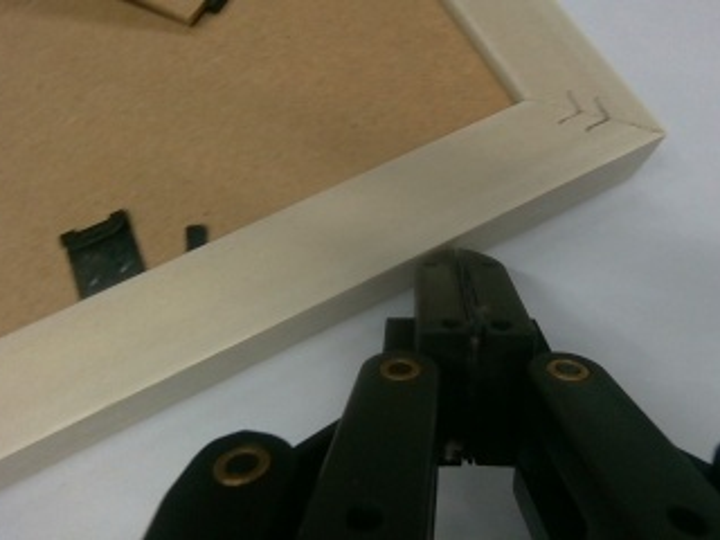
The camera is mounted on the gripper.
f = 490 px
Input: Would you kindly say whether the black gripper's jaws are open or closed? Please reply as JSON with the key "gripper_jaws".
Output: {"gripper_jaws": "closed"}
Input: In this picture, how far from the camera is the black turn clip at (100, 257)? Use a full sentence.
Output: From the lens, the black turn clip at (100, 257) is about 11.8 centimetres away.
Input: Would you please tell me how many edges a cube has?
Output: 12 edges
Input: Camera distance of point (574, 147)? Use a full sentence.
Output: In camera coordinates, point (574, 147) has a depth of 10.2 centimetres.
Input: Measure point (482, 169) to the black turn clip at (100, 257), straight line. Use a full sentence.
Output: distance from point (482, 169) to the black turn clip at (100, 257) is roughly 8.9 centimetres
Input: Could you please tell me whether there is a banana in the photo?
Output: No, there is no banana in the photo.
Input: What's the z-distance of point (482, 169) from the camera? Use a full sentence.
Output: Looking through the camera, point (482, 169) is about 10.4 centimetres away.
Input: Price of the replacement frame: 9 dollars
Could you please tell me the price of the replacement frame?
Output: 9 dollars
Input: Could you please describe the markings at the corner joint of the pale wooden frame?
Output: There are two dark V-shaped marks across the corner joint.
